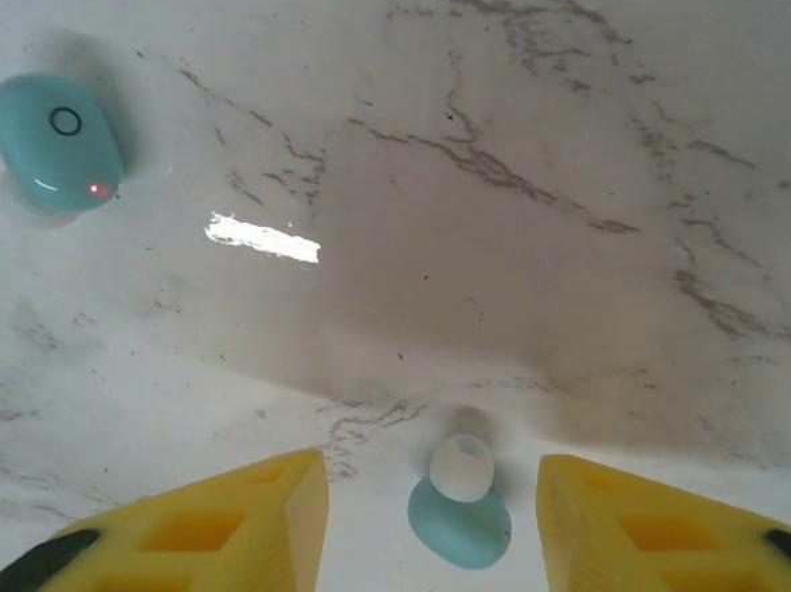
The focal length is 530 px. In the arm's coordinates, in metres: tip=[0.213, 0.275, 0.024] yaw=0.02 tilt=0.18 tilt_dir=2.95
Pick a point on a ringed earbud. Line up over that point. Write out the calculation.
Ringed earbud: at (61, 142)
Where the gripper would land: (446, 430)
Gap right in the image ≈ -0.056 m
Gap up in the image ≈ 0.056 m
Image right, in the arm's axes = (cos(yaw), sin(yaw)) = (cos(0.02), sin(0.02)) = (1.000, 0.020)
Image up, in the arm's axes = (-sin(yaw), cos(yaw)) = (-0.020, 1.000)
Move = gap right * image right + gap up * image up = -0.056 * (1.000, 0.020) + 0.056 * (-0.020, 1.000) = (-0.057, 0.055) m
Goal = tip + move = (0.213, 0.275) + (-0.057, 0.055) = (0.156, 0.330) m
Distance to move = sqrt((-0.057)^2 + 0.055^2) = 0.079 m
Lined up to begin with (within 0.02 m)? 0.079 >= 0.02, so no
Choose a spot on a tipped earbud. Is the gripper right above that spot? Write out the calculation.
Tipped earbud: at (459, 522)
Where the gripper would land: (446, 430)
Gap right in the image ≈ 0.004 m
Gap up in the image ≈ -0.015 m
Image right, in the arm's axes = (cos(yaw), sin(yaw)) = (cos(0.02), sin(0.02)) = (1.000, 0.020)
Image up, in the arm's axes = (-sin(yaw), cos(yaw)) = (-0.020, 1.000)
Move = gap right * image right + gap up * image up = 0.004 * (1.000, 0.020) + (-0.015) * (-0.020, 1.000) = (0.004, -0.015) m
Goal = tip + move = (0.213, 0.275) + (0.004, -0.015) = (0.217, 0.260) m
Distance to move = sqrt(0.004^2 + (-0.015)^2) = 0.016 m
Lined up (within 0.02 m)? 0.016 < 0.02, so yes
